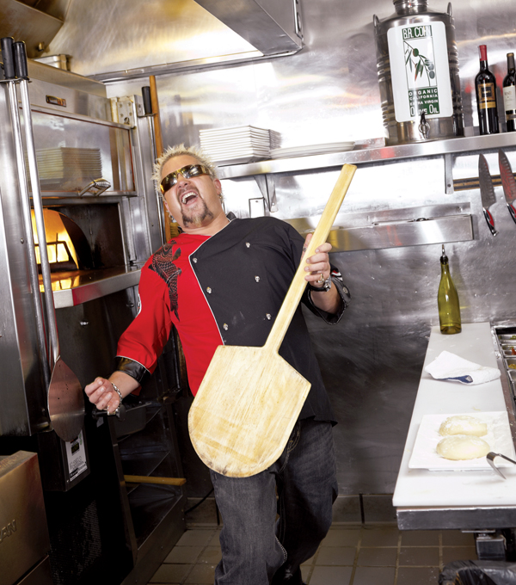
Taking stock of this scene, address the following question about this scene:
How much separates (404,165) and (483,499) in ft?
6.35

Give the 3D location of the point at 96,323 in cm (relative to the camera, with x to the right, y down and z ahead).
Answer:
(-67, 13, 257)

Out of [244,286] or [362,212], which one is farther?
[362,212]

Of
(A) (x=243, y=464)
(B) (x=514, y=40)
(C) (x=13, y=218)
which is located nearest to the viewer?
(A) (x=243, y=464)

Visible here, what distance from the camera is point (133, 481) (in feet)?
9.36

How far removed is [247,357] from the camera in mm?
1729

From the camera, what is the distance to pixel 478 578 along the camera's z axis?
53.4 inches

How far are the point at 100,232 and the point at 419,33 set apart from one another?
167cm

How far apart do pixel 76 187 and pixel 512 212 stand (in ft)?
6.24

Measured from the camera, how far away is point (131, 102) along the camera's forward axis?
295 cm

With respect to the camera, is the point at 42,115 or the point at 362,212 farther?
the point at 362,212

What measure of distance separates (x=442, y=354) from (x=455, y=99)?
3.71 ft

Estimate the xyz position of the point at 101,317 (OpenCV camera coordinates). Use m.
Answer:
(-0.66, 0.10, 2.62)

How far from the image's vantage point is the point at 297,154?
9.18 ft

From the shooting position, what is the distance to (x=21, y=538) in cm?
184

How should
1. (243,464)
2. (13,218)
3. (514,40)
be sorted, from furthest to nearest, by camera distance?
(514,40)
(13,218)
(243,464)

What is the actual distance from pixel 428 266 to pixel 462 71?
89 centimetres

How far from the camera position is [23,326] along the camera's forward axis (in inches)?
77.4

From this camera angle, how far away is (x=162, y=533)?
9.81 ft

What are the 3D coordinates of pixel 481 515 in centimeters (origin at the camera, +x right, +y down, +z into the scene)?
(45, 45, 125)

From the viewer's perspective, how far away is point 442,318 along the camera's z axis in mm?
2832

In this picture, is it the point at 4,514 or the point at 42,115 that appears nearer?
the point at 4,514

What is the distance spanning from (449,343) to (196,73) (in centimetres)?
180
